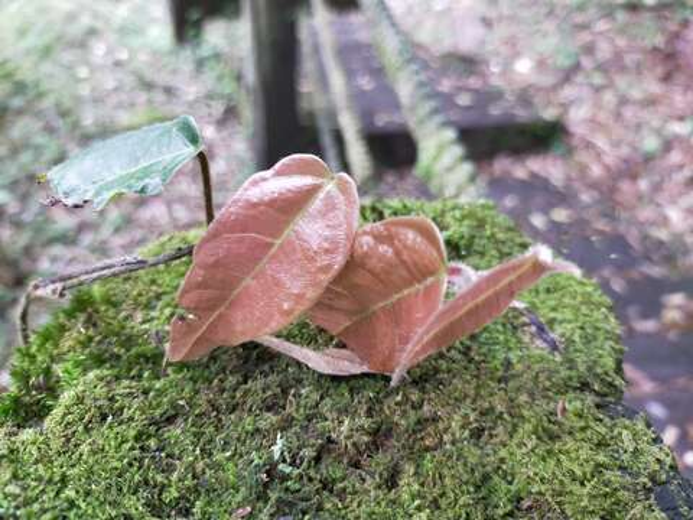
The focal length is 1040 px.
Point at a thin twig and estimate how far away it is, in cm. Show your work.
Pixel: (85, 279)
Edges: (19, 306), (192, 246)
Apparent span = √((192 - 19)² + (306 - 246)²) = 183 px
True span ≈ 5.6 cm
Distance from the camera = focal length · true span / apparent span = 1040 · 5.6 / 183 = 31.8 cm
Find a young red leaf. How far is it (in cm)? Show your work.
Pixel: (266, 256)
Edges: (173, 360), (340, 174)
Apparent span = √((340 - 173)² + (360 - 174)²) = 250 px
True span ≈ 7.1 cm
Distance from the camera = focal length · true span / apparent span = 1040 · 7.1 / 250 = 29.5 cm
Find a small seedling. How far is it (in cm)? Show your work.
Pixel: (312, 266)
Edges: (52, 184), (498, 314)
Apparent span = √((498 - 52)² + (314 - 184)²) = 465 px
True span ≈ 13.2 cm
Distance from the camera = focal length · true span / apparent span = 1040 · 13.2 / 465 = 29.5 cm
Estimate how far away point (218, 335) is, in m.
0.299
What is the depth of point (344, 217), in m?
0.297
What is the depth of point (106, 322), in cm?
33.6
